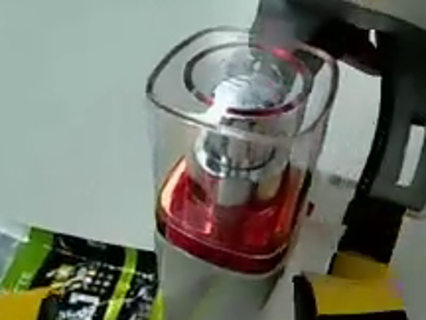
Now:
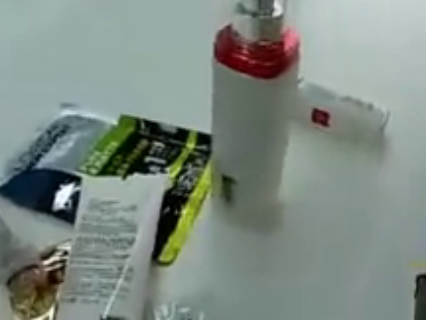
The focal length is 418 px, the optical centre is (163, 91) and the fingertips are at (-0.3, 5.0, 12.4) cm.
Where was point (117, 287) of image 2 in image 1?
out of view
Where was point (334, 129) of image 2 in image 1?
[320, 220]
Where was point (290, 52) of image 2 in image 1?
[283, 234]
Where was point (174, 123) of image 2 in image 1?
[103, 240]
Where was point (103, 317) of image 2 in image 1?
out of view
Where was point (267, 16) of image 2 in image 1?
[248, 172]
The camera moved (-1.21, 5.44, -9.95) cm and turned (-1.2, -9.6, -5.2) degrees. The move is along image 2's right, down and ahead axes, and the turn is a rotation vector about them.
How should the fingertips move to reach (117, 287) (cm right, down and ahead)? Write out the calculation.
Match in image 1: out of view, so can't triangulate
Estimated depth ≈ 20.4 cm
Right of the camera ≈ -2.5 cm
Down from the camera ≈ 10.4 cm
From the fingertips = (right, down, depth) - fingertips = (-2.5, 10.4, 20.4) - (-0.3, 5.0, 12.4) = (-2.2, 5.4, 8.0) cm
Would closing now pinch that exact spot? no
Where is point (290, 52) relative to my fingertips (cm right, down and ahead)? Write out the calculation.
Match in image 1: (283, 234)
Lens distortion: significant, but it mostly cancels in the depth
Corrected for the turn = (283, 234) rotated by (1.2, 9.6, 5.2) degrees = (348, 247)
Parallax in y = 247 - 52 = 195 px
Pixels from centre = 247 - 91 = 156 px
Depth = (focal length * move down - pixels from centre * move ahead) / parallax = (418 * 5.44 - 156 * (-9.95)) / 195 = (2273.92 - (-1552.2)) / 195 = 3826.12 / 195 = 19.6 cm
Right of the camera ≈ 6.2 cm
Down from the camera ≈ -1.9 cm
From the fingertips = (right, down, depth) - fingertips = (6.2, -1.9, 19.6) - (-0.3, 5.0, 12.4) = (6.5, -6.9, 7.2) cm
Would closing now pinch that exact spot? no
